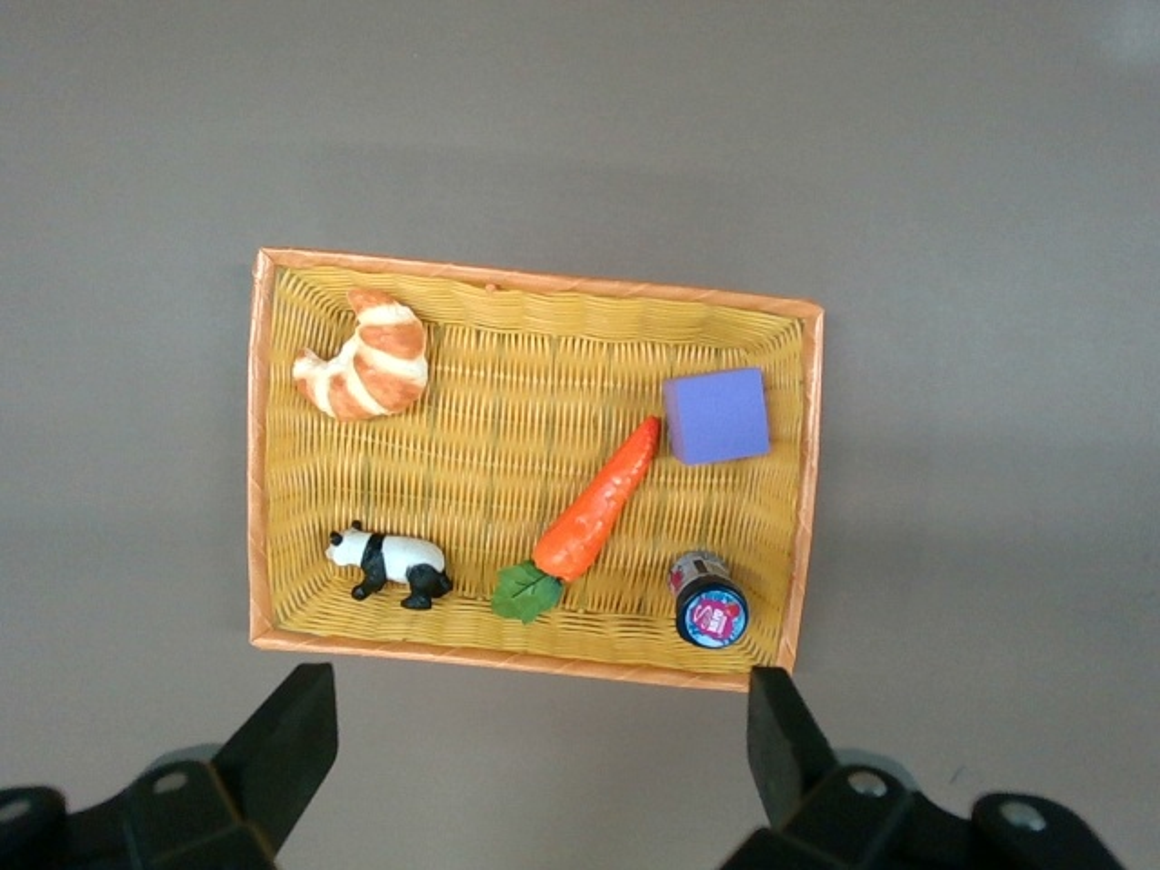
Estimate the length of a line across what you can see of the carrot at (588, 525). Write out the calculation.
Physical size ≈ 12.6 cm
Opposite edges: (546, 574), (656, 447)
Size in the image = √((656 - 546)² + (574 - 447)²) = 168 px
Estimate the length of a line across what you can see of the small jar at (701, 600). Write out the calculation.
Physical size ≈ 4.5 cm
Opposite edges: (676, 604), (742, 594)
Size in the image = √((742 - 676)² + (604 - 594)²) = 67 px
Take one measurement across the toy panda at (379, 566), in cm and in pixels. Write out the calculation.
Physical size ≈ 9.7 cm
Opposite edges: (327, 551), (451, 587)
Size in the image = √((451 - 327)² + (587 - 551)²) = 129 px
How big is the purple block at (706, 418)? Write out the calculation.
Physical size ≈ 6.9 cm
Opposite edges: (667, 424), (766, 410)
Size in the image = √((766 - 667)² + (424 - 410)²) = 100 px
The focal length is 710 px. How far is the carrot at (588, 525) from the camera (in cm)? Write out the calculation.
Depth = focal length · physical size / size in the image = 710 · 12.6 / 168 = 53.2 cm
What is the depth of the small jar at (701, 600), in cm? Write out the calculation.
Depth = focal length · physical size / size in the image = 710 · 4.5 / 67 = 47.7 cm
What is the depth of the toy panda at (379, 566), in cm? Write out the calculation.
Depth = focal length · physical size / size in the image = 710 · 9.7 / 129 = 53.4 cm
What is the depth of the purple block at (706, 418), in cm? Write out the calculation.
Depth = focal length · physical size / size in the image = 710 · 6.9 / 100 = 49.0 cm
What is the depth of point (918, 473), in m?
0.561
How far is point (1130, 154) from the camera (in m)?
0.538
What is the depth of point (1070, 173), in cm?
53.9
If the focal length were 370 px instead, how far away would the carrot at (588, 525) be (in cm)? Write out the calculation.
Depth = focal length · physical size / size in the image = 370 · 12.6 / 168 = 27.8 cm
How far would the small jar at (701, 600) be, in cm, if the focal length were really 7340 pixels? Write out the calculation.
Depth = focal length · physical size / size in the image = 7340 · 4.5 / 67 = 493.0 cm
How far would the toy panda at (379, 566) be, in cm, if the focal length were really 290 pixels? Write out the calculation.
Depth = focal length · physical size / size in the image = 290 · 9.7 / 129 = 21.8 cm
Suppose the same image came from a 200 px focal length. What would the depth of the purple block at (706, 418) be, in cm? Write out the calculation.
Depth = focal length · physical size / size in the image = 200 · 6.9 / 100 = 13.8 cm
